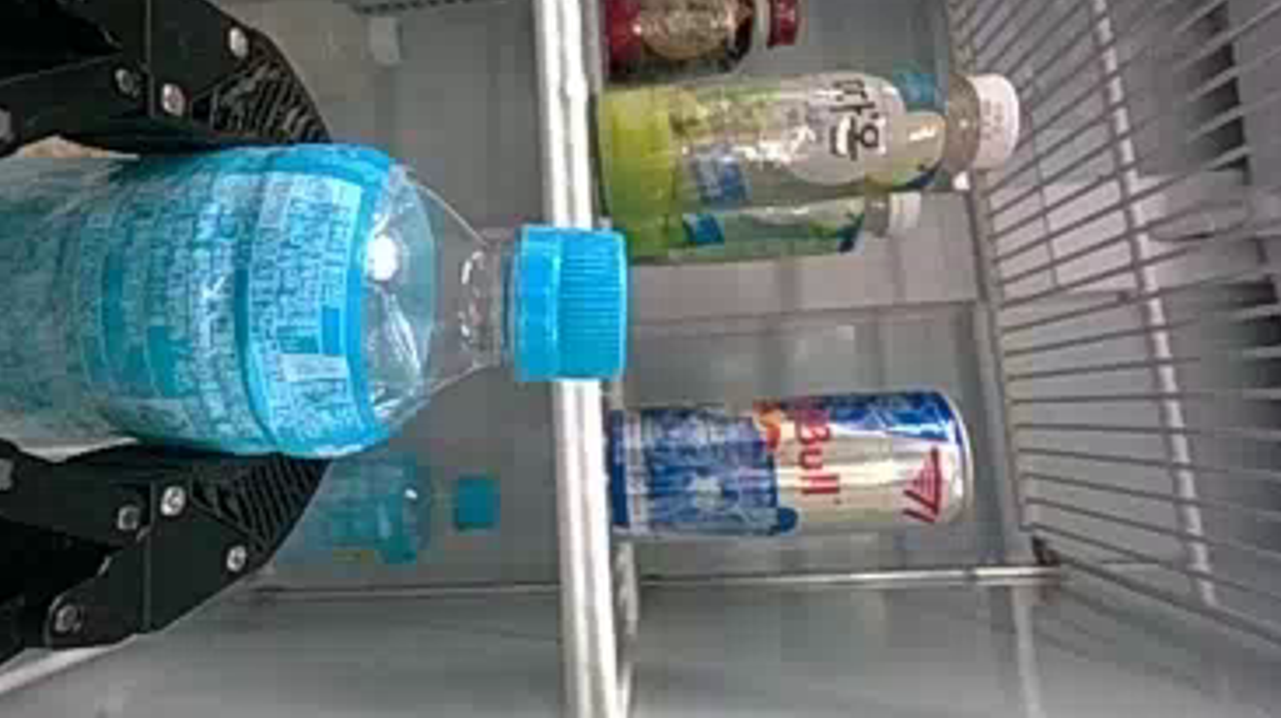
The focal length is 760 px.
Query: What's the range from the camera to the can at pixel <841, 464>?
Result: 27.4 cm
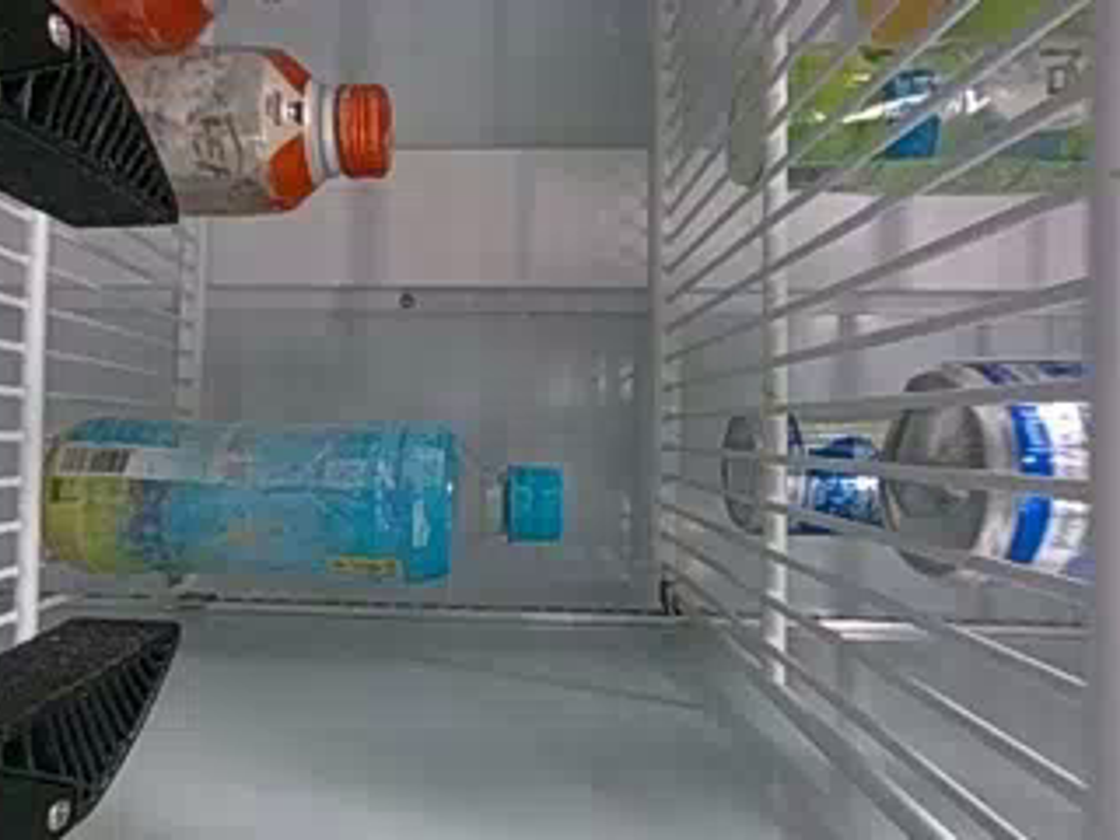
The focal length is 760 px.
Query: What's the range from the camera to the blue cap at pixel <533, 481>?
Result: 30.1 cm
